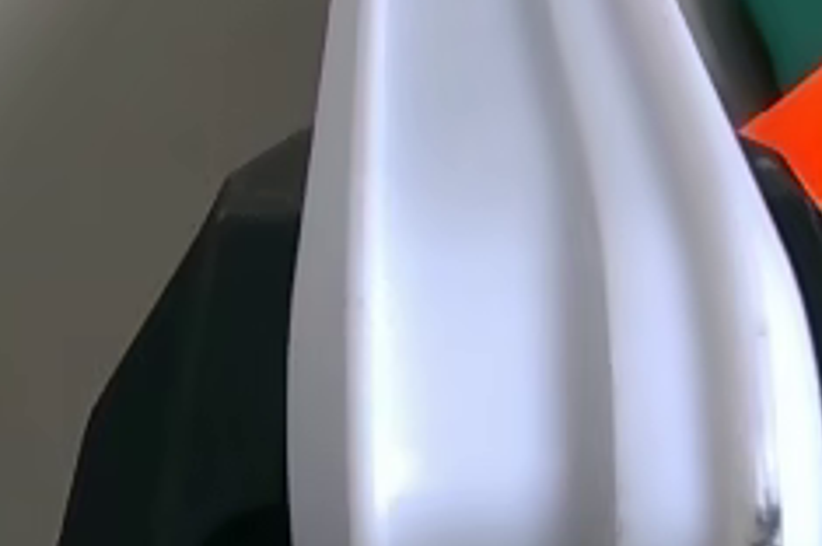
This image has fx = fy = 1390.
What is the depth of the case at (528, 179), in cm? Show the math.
Physical size ≈ 2.7 cm
Edges: (308, 190), (748, 170)
Size in the image = √((748 − 308)² + (190 − 170)²) = 440 px
Distance from the camera = focal length × physical size ÷ size in the image = 1390 × 2.7 ÷ 440 = 8.5 cm
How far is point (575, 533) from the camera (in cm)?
7.4
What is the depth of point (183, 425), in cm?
8.3
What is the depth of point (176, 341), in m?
0.090
